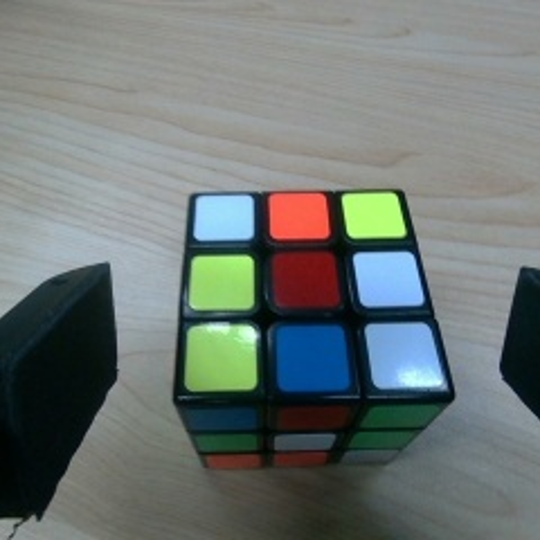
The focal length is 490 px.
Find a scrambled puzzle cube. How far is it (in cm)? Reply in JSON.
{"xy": [309, 327], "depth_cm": 10.5}
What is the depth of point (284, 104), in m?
0.232
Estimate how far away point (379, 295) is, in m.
0.108
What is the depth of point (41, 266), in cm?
18.1
